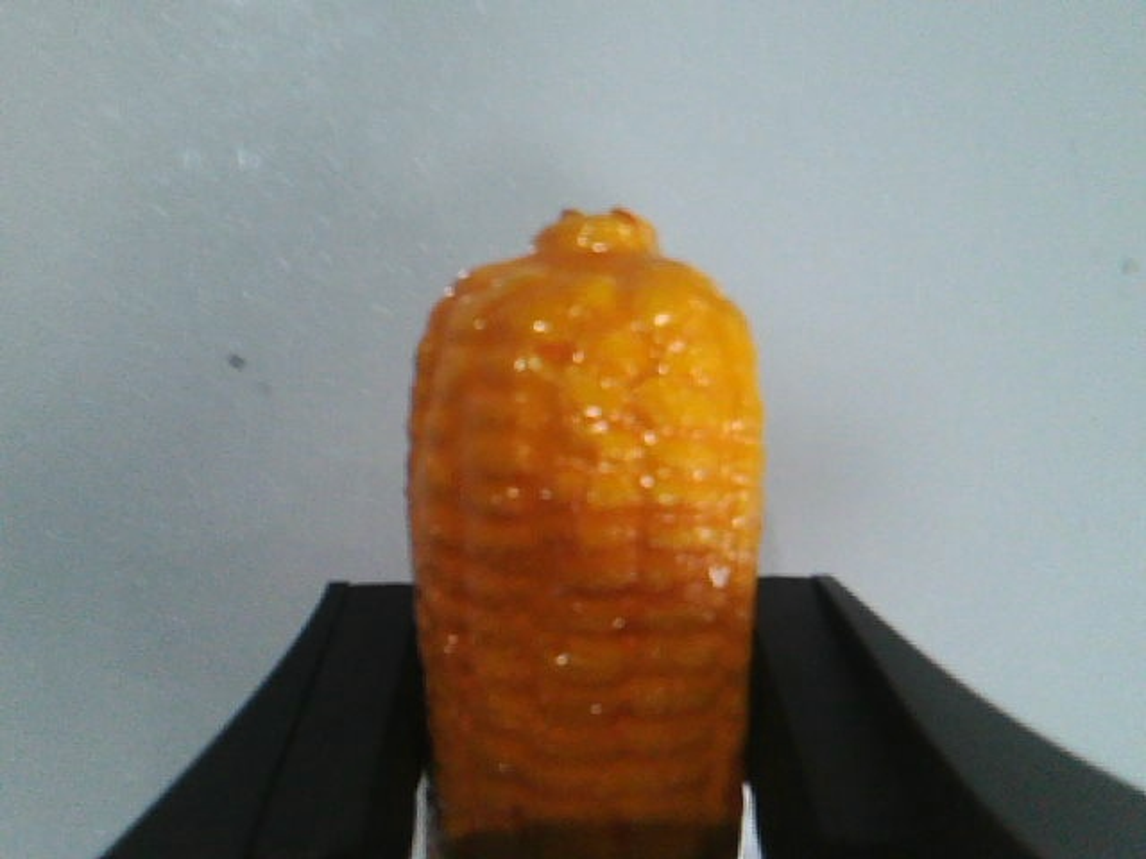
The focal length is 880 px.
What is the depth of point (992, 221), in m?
0.164
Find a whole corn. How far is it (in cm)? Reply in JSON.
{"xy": [586, 416], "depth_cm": 8.5}
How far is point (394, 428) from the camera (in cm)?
15.5
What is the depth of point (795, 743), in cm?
8.5
